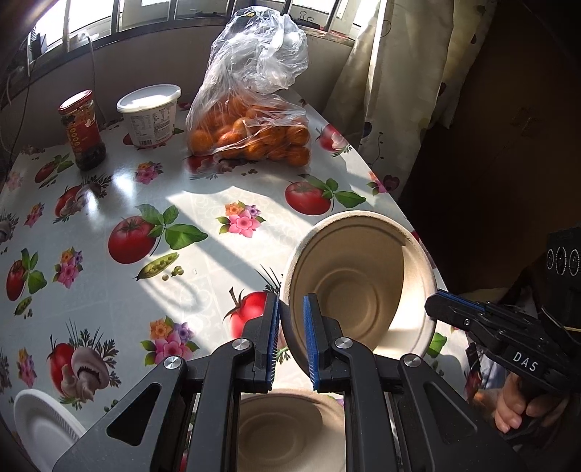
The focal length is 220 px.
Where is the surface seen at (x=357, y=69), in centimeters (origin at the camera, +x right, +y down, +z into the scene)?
(19.2, -48.5, 45.8)

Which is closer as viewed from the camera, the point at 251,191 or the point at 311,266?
the point at 311,266

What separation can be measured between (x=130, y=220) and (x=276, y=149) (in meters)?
0.237

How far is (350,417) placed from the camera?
2.06 inches

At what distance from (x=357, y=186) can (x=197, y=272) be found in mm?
279

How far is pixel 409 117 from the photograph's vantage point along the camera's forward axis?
1.277 ft

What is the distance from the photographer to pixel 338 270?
0.178 metres

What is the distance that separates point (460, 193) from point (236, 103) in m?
0.866

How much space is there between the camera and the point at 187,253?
9.13 inches

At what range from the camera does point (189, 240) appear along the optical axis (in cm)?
24.1

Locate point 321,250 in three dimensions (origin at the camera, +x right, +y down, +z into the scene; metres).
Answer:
(0.023, 0.005, 0.160)

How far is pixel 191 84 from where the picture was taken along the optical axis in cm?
41.7

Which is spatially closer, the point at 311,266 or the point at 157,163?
the point at 311,266

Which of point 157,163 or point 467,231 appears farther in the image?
point 467,231

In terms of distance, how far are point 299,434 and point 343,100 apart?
2.442 ft

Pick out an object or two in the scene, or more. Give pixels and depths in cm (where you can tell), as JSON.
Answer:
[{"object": "curtain", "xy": [399, 84], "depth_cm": 34.7}, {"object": "beige paper bowl", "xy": [363, 287], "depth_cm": 18.5}, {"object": "white tub", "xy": [151, 114], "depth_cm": 25.8}, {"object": "red-lidded jar", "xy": [84, 131]}]

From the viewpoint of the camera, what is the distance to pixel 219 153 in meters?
0.315

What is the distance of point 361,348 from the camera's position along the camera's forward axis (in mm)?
75
